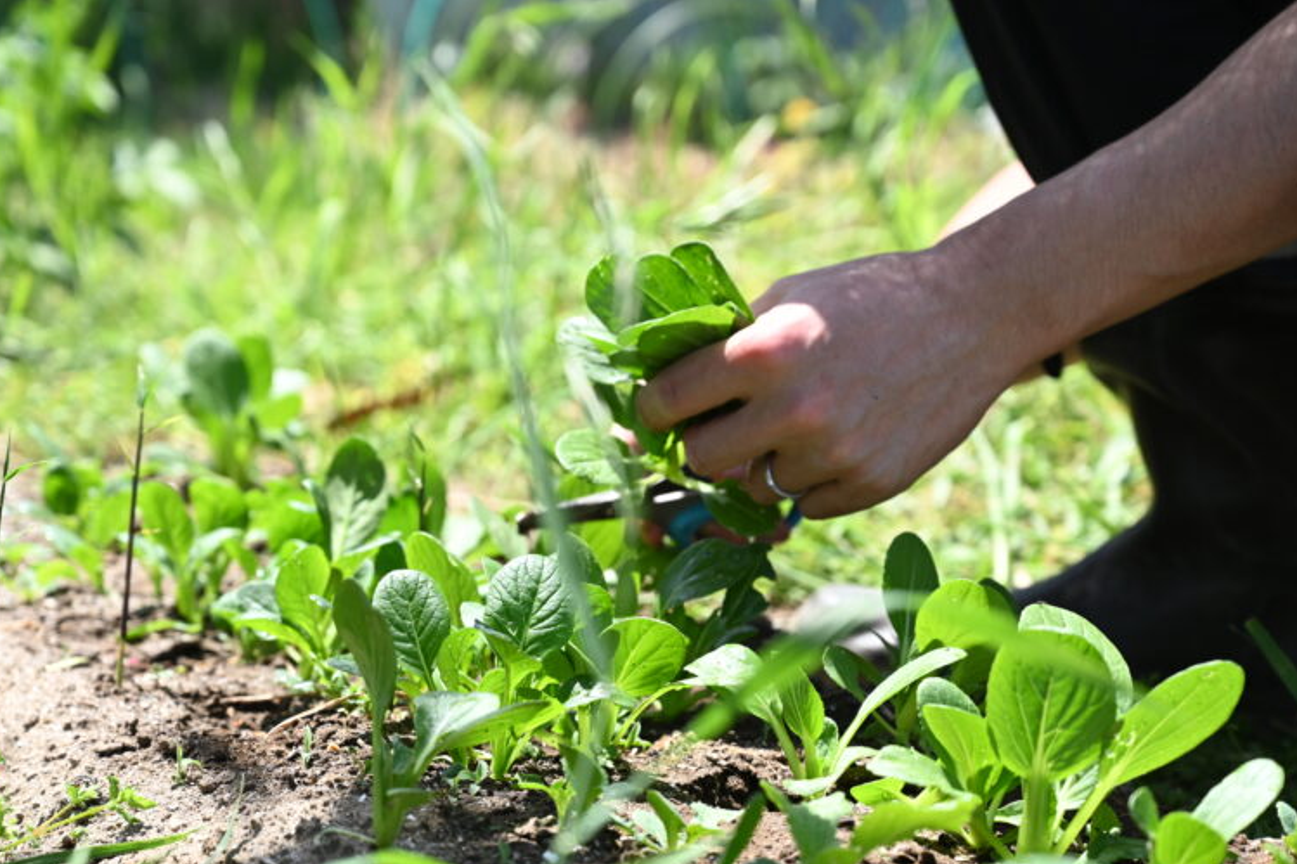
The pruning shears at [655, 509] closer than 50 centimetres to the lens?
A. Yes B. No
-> B
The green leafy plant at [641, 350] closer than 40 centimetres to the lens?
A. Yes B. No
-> B
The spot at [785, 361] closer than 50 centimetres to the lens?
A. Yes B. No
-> B
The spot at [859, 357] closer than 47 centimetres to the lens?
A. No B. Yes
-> A
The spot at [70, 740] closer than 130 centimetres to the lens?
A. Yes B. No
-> A
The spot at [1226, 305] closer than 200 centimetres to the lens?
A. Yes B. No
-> A
